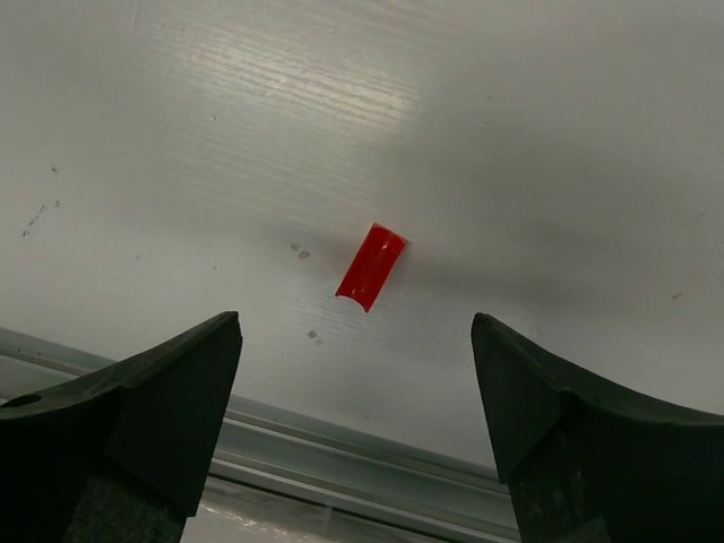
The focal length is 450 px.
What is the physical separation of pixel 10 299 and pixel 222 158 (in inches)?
5.35

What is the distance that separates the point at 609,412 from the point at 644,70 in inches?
6.06

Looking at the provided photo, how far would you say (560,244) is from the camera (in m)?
0.188

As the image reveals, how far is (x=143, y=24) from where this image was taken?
17.9 centimetres

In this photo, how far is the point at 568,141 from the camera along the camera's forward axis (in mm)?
177

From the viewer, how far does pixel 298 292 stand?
8.06 inches

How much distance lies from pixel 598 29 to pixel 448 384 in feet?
0.523

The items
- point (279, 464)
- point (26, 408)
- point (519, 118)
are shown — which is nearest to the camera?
point (26, 408)

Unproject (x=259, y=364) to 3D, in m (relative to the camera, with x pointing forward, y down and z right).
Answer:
(0.217, 0.047, -0.055)

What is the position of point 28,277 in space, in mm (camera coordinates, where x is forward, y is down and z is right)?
(216, 5, -169)

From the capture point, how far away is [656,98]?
170mm

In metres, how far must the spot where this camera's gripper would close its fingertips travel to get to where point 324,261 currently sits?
0.057

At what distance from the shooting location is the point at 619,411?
0.071 m

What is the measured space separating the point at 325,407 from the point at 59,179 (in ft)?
0.537

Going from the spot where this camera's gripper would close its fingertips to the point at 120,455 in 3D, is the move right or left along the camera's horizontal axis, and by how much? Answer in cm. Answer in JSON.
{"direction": "left", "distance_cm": 4.0}

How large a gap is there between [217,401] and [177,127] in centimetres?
12.2

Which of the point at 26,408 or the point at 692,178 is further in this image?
the point at 692,178

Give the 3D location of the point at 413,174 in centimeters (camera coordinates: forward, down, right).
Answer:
(18.6, -3.9, 1.7)

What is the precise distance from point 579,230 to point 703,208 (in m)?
0.049

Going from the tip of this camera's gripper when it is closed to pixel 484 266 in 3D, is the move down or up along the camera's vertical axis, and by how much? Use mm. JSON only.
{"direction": "up", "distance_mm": 20}

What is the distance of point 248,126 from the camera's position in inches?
7.33

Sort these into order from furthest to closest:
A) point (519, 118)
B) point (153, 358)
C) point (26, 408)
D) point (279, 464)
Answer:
point (279, 464) > point (519, 118) > point (153, 358) > point (26, 408)

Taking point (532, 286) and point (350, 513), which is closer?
point (532, 286)

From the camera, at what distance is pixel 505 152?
180mm

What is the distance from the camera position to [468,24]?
0.168 metres

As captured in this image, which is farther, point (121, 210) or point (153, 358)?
point (121, 210)

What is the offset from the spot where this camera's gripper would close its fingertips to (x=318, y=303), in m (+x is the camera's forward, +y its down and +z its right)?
(0.056, -0.003, -0.019)
